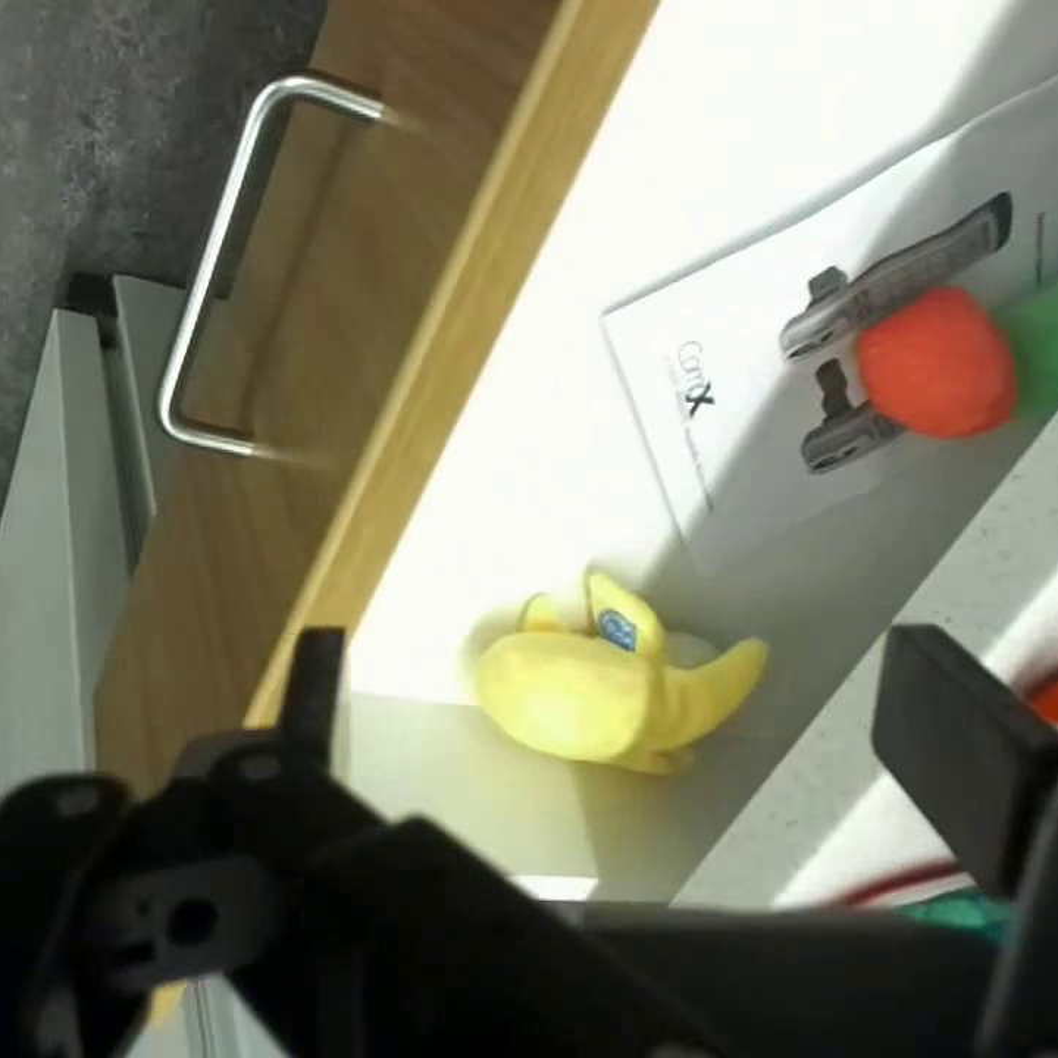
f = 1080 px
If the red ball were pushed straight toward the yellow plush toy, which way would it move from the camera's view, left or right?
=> left
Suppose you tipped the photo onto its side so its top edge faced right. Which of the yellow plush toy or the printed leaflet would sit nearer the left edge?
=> the yellow plush toy
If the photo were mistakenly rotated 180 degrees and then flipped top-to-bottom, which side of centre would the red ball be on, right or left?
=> left
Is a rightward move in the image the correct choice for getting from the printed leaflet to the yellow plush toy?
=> no
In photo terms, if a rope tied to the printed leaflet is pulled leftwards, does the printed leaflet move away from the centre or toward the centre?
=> toward the centre
